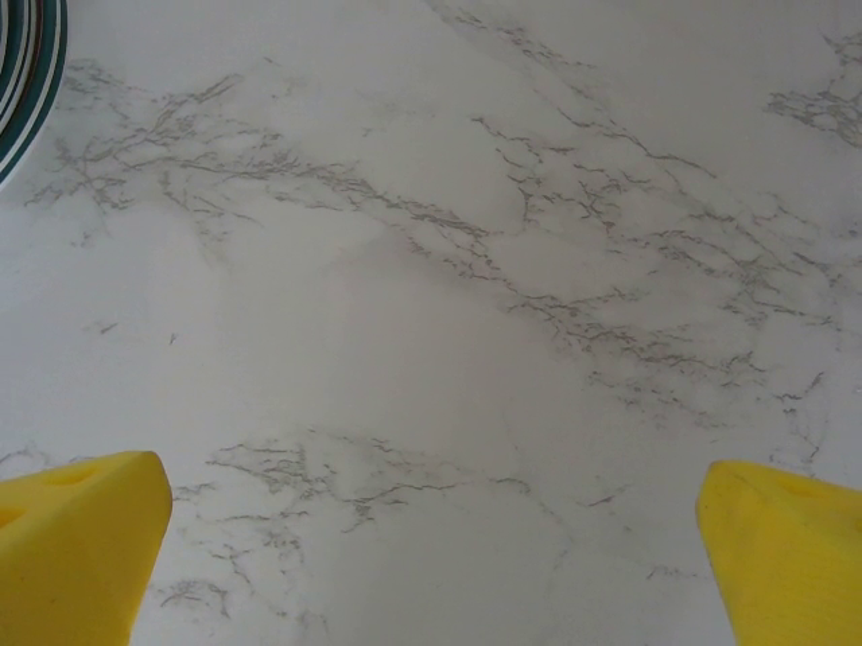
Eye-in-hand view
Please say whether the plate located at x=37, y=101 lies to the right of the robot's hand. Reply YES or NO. NO.
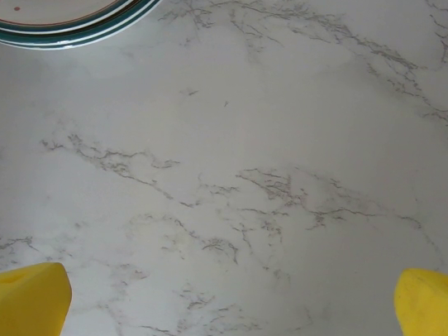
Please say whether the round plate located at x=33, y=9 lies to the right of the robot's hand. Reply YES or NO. NO.
